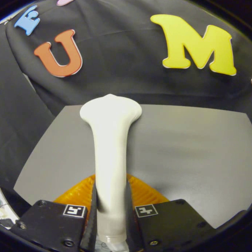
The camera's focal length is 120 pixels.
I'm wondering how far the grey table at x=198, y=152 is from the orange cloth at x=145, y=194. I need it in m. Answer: 0.129 meters
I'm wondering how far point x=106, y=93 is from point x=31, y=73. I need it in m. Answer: 0.478 meters
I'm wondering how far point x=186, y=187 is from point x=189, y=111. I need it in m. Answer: 0.177 meters
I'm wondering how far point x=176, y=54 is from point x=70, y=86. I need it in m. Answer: 0.529 meters
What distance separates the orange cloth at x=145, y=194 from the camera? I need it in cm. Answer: 9.1 centimeters
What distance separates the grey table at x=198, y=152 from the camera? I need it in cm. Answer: 16.5 centimeters
